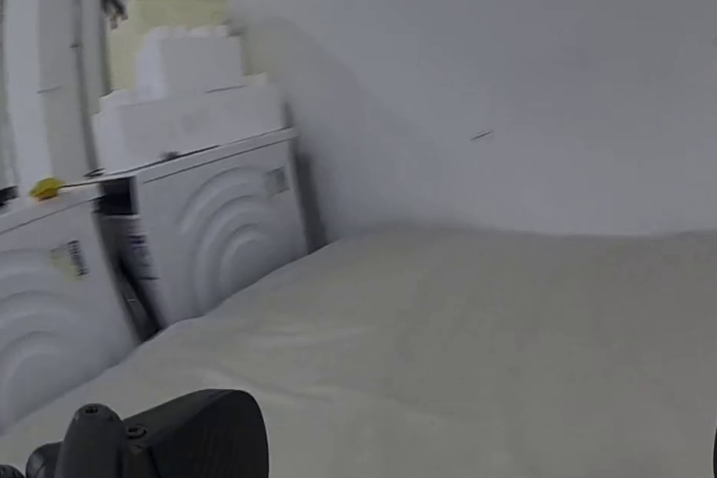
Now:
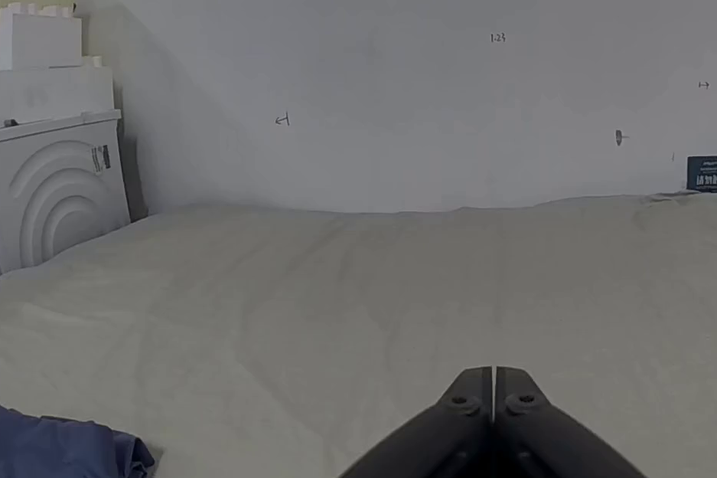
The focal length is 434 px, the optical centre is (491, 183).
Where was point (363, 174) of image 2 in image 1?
[575, 194]
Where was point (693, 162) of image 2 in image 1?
out of view
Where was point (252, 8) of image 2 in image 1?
[436, 16]
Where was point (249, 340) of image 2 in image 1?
[522, 435]
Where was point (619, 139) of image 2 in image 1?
out of view
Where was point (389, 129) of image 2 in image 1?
[604, 146]
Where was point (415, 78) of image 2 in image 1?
[632, 89]
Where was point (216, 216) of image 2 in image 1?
[413, 243]
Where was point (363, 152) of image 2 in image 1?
[575, 170]
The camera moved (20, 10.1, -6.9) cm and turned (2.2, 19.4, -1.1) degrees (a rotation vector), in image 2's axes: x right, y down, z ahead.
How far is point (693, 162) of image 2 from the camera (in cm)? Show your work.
Match in image 1: out of view, so can't triangulate
Depth ≈ 121.6 cm
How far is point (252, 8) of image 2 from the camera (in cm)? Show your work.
Match in image 1: (436, 16)
Lens distortion: too large to triangulate
Depth ≈ 111.4 cm
